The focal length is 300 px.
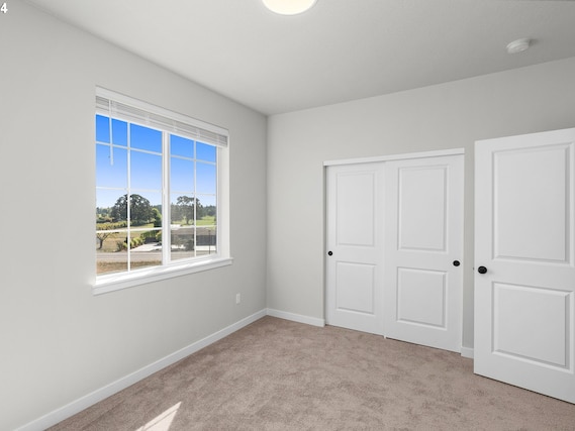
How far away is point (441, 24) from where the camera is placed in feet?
6.92

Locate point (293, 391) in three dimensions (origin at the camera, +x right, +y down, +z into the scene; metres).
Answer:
(0.05, 1.38, 2.38)

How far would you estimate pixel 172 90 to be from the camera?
2.80 m

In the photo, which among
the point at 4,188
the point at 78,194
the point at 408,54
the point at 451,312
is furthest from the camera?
the point at 451,312

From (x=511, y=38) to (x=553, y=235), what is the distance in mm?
1522

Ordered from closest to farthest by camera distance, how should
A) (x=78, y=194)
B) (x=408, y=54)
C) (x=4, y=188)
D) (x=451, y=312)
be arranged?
(x=4, y=188)
(x=78, y=194)
(x=408, y=54)
(x=451, y=312)

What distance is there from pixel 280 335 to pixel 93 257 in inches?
83.8

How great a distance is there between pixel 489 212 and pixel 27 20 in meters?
3.58

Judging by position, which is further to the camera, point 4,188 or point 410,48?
point 410,48

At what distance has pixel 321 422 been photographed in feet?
6.63

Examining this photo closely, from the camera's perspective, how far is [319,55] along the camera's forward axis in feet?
8.24

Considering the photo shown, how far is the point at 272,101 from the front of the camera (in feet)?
11.7

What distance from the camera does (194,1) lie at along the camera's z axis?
1.86 m

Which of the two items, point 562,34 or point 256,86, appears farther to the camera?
point 256,86

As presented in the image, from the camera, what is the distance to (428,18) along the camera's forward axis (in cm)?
204

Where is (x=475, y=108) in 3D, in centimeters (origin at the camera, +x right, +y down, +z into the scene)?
(182, -104, 294)

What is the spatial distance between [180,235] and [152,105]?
49.1 inches

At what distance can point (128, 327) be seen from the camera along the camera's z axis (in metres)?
2.44

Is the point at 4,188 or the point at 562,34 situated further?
the point at 562,34

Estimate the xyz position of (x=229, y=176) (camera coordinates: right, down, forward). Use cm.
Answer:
(-67, -46, 352)

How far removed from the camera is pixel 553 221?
2321mm

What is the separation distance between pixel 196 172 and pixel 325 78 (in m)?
1.65

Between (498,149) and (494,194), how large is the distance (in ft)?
1.20
